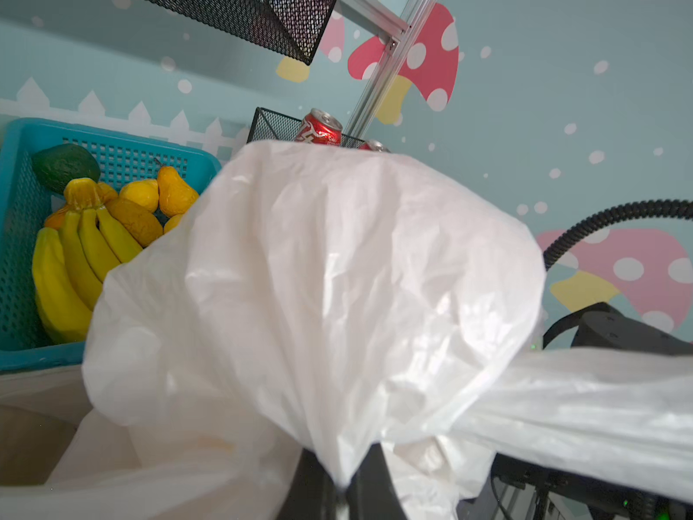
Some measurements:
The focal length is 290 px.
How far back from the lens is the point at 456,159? about 59.0 cm
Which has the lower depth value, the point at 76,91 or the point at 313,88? the point at 76,91
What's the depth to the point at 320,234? about 6.5 cm
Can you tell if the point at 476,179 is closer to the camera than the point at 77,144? nope
